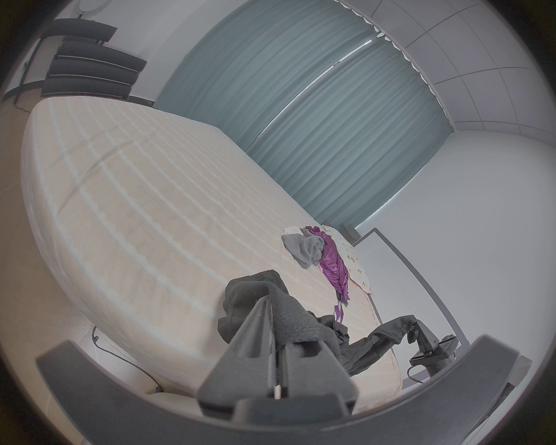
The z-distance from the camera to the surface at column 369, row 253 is 1.360 m.
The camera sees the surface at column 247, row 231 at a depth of 0.490 m.
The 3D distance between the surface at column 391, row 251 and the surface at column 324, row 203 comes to 0.952 m.
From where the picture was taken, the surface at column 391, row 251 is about 1.166 m away.
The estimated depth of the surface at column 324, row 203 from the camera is 1.823 m.
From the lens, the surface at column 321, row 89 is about 1.275 m away.
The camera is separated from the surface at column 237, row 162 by 0.951 m.
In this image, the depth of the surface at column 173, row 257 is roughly 0.245 m.
